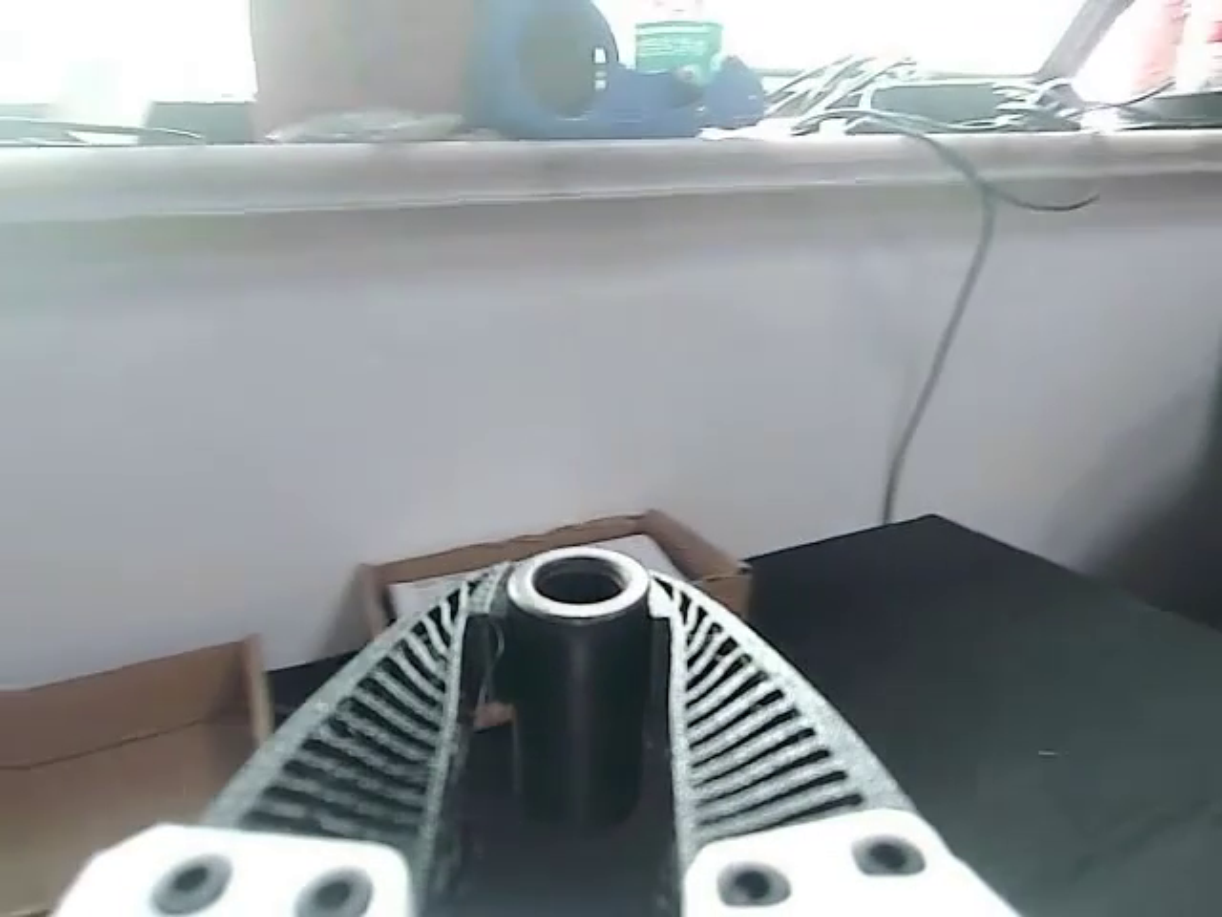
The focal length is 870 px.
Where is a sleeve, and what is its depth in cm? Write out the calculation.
Pixel: (579, 707)
Edge pixels: (564, 823), (575, 548)
Span in the image = sqrt((575 - 564)^2 + (823 - 548)^2) = 275 px
Physical span: about 4.0 cm
Distance = focal length * physical span / span in the image = 870 * 4.0 / 275 = 12.7 cm
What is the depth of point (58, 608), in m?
0.418
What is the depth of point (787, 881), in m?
0.076
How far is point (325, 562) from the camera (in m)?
0.466
